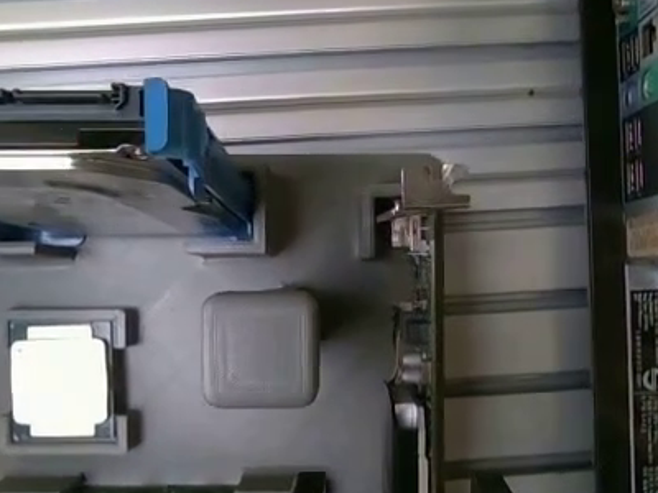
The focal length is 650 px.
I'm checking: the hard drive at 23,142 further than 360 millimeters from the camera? no
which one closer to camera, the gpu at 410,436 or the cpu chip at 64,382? gpu
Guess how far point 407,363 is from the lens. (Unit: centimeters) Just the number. 22.9
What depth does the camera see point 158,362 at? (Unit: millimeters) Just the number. 298
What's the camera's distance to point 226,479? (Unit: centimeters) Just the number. 29.5
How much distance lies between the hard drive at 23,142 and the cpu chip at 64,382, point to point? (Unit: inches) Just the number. 6.3
